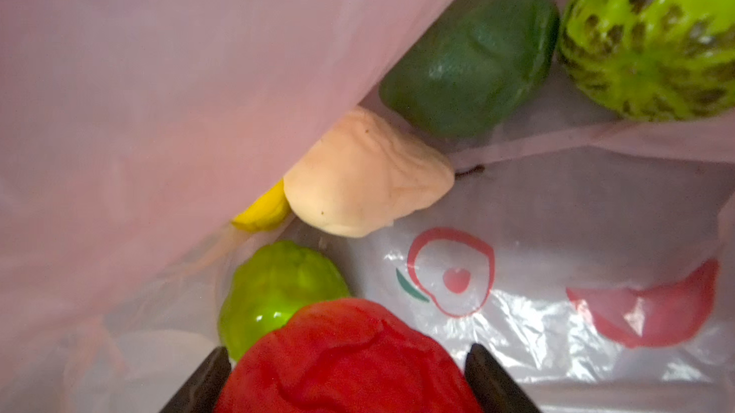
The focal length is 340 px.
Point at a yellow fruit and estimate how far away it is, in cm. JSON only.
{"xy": [270, 210], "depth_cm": 20.2}
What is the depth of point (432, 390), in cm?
7.2
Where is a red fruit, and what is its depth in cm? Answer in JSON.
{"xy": [346, 399], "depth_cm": 6.5}
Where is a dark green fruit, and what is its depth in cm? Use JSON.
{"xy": [474, 68], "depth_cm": 14.0}
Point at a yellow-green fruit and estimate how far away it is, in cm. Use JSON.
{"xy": [697, 12], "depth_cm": 10.5}
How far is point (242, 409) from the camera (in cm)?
6.7
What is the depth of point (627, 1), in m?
0.117
